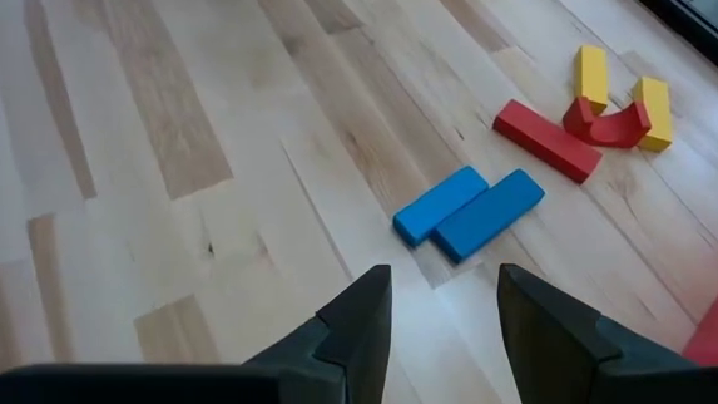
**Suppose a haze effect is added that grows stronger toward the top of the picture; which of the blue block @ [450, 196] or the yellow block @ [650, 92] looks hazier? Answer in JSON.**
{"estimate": "the yellow block"}

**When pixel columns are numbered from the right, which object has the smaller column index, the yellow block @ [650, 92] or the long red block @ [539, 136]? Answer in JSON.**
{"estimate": "the yellow block"}

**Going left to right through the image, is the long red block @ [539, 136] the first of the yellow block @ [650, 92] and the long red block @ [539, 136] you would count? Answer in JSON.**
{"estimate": "yes"}

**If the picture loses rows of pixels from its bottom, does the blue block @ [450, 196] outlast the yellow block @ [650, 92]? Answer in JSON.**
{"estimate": "no"}

